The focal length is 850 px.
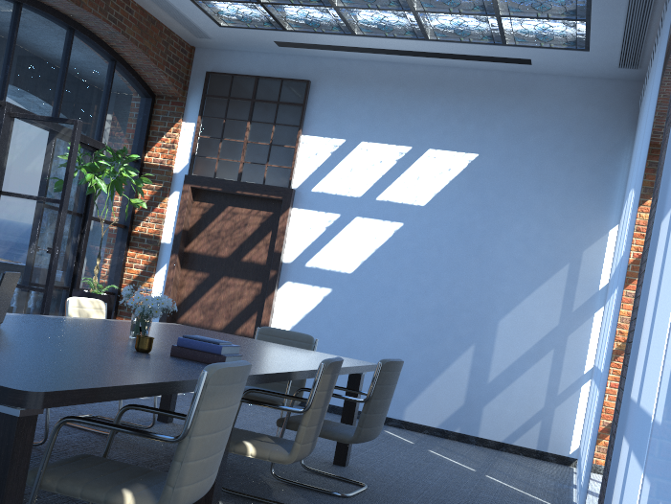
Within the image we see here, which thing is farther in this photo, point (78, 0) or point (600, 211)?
point (600, 211)

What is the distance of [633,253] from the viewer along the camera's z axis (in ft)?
28.7

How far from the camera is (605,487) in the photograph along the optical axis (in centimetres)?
474

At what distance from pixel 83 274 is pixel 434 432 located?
14.2 feet

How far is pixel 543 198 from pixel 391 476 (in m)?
3.95

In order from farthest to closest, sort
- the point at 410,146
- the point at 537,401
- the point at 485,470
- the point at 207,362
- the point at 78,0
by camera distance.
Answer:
the point at 410,146
the point at 537,401
the point at 78,0
the point at 485,470
the point at 207,362

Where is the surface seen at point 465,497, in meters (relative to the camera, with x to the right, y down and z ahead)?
(0.94, 1.77, 6.12)

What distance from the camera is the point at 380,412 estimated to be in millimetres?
5550

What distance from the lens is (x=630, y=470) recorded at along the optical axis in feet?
8.01

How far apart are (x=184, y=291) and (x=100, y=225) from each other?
4.18ft

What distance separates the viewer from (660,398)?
1996 millimetres

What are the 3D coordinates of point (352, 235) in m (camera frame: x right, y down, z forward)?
(0.19, -0.19, 9.64)

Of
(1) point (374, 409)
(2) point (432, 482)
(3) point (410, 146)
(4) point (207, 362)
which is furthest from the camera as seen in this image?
(3) point (410, 146)

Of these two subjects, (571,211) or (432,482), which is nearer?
(432,482)

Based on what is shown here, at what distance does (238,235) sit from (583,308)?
396 centimetres

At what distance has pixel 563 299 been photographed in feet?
29.4

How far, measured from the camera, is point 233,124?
10126 millimetres

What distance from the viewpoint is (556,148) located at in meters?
9.14

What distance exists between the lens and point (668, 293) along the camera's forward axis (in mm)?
2274

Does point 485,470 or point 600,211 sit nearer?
point 485,470

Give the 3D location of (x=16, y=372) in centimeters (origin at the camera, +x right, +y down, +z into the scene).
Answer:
(-102, 39, 265)

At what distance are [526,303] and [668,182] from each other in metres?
6.16

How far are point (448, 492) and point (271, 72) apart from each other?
5752mm
